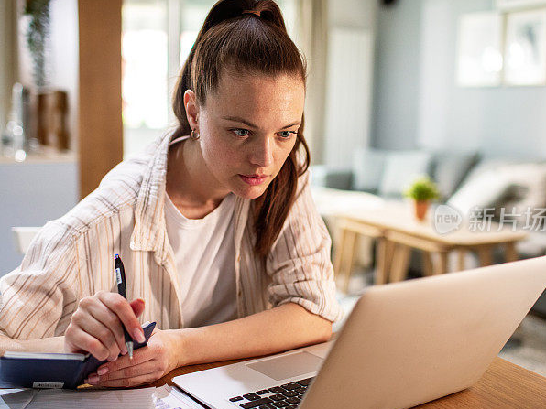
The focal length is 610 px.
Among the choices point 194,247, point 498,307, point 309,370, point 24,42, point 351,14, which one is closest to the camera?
point 498,307

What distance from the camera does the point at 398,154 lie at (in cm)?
552

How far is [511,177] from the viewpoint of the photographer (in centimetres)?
421

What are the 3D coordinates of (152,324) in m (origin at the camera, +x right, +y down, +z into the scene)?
(-0.17, 0.16, 0.83)

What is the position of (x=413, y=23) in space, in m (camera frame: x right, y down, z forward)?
(1.38, -1.78, 6.02)

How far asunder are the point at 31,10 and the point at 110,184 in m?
2.02

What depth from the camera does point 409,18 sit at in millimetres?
6090

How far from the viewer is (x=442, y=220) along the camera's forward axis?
3666mm

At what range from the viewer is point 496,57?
5021 millimetres

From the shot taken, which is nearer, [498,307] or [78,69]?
[498,307]

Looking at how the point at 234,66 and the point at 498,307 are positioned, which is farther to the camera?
the point at 234,66

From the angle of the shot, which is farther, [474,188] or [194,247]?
[474,188]

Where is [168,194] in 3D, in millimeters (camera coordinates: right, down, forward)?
(-209, -20, 1212)

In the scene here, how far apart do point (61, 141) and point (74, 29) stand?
0.62 metres

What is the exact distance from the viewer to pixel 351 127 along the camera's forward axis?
21.3 ft

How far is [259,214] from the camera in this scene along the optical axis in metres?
1.24

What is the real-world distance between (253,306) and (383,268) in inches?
108

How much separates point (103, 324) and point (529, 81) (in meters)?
4.64

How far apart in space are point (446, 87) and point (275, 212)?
189 inches

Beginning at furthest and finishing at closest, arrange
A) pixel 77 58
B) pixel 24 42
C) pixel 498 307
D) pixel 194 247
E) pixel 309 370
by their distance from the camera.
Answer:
pixel 24 42 → pixel 77 58 → pixel 194 247 → pixel 309 370 → pixel 498 307

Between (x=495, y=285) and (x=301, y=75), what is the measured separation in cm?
51

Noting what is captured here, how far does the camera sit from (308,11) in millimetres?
6033

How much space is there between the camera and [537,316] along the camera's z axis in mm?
3580
